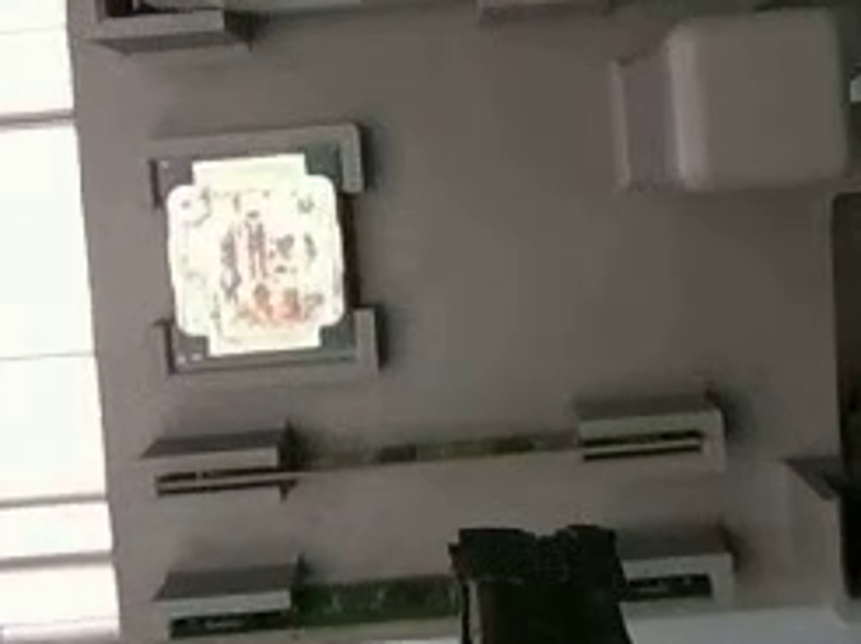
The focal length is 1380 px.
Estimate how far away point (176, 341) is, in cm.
35.2
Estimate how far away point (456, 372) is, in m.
0.360
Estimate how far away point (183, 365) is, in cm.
35.1
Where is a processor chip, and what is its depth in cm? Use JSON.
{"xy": [257, 267], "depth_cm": 34.7}
